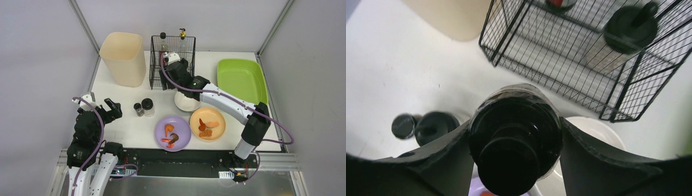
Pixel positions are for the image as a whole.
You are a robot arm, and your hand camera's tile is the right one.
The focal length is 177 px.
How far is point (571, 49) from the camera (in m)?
0.377
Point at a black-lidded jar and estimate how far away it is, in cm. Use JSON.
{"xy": [631, 28], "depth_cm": 23.0}
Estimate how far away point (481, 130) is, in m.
0.103
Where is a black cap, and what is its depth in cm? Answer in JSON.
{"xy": [515, 142], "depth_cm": 8.0}
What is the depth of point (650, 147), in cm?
34.3
